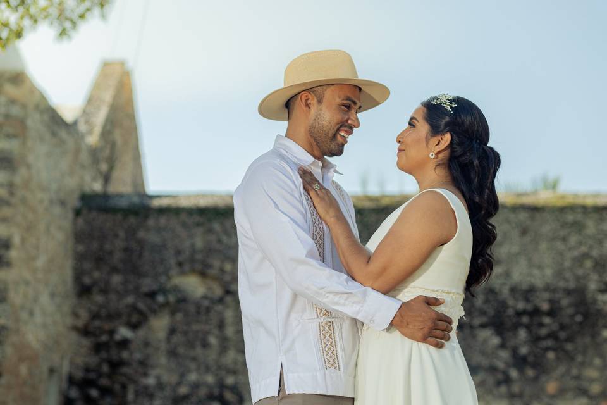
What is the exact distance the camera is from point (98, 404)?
347 inches

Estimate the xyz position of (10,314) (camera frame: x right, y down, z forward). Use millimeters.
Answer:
(-2666, 1015, 7383)

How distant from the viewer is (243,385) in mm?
8734

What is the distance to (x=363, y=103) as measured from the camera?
12.4 feet

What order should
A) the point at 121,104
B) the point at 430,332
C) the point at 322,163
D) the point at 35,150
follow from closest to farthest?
the point at 430,332 < the point at 322,163 < the point at 35,150 < the point at 121,104

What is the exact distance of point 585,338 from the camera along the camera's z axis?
28.8ft

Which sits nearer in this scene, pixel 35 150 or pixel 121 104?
pixel 35 150

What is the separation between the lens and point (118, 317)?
902 cm

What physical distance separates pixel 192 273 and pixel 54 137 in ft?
6.91

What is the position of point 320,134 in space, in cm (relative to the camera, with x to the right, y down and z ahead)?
(7, -28, 337)

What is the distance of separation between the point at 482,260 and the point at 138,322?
21.0 feet

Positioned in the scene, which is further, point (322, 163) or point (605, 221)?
point (605, 221)

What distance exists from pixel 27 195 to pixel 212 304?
234 cm

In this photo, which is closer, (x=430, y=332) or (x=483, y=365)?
(x=430, y=332)

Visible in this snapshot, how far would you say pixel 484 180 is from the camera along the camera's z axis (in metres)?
3.15

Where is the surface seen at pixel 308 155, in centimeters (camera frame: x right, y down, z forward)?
(2, -19, 333)

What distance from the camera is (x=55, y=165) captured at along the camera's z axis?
8.55 m

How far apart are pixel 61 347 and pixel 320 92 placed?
20.5 ft

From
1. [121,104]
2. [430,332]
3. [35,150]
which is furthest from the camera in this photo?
[121,104]

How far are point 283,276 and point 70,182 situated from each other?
6.71 metres

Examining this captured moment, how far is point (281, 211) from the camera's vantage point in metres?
2.98

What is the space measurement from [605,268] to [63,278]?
19.4 ft

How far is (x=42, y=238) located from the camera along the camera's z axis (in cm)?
823
